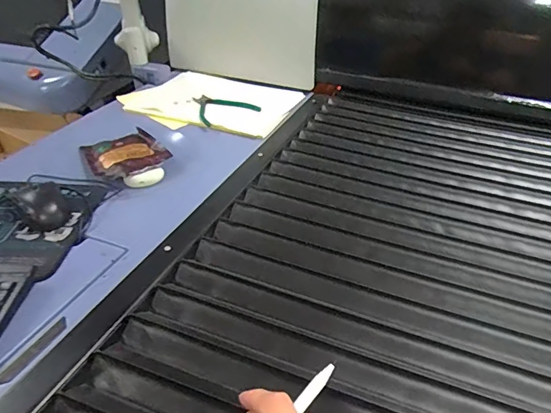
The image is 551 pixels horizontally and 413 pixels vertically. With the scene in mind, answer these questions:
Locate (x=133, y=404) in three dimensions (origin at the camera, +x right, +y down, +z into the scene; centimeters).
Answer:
(-13.1, 18.3, 42.6)

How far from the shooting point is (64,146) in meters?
0.820

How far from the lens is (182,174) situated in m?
0.772

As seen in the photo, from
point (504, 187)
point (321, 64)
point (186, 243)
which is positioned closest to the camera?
point (186, 243)

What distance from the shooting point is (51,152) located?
80.6cm

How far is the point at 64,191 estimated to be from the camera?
68.0cm

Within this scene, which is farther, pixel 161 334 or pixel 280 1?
pixel 280 1

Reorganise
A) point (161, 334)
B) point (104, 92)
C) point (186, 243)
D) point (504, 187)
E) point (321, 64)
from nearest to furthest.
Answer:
point (161, 334) → point (186, 243) → point (504, 187) → point (321, 64) → point (104, 92)

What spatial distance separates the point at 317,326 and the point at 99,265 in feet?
0.910

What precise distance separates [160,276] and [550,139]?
0.769 meters

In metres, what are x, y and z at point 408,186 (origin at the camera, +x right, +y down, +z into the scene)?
(0.226, -0.033, 0.751)

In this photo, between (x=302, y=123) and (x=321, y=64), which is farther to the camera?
(x=321, y=64)

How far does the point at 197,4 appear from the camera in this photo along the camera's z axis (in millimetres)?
1111

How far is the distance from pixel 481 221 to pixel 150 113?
0.642 meters

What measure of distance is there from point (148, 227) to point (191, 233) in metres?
0.058

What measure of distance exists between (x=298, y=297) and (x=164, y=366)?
0.531ft

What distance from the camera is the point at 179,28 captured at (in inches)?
44.60

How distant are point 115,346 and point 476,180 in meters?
0.612

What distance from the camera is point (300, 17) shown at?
4.173 ft

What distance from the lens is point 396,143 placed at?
85.8cm

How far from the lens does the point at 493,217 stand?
0.668 metres

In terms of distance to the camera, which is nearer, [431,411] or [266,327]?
[431,411]

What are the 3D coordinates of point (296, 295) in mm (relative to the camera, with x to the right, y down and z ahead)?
(25, 105, 529)
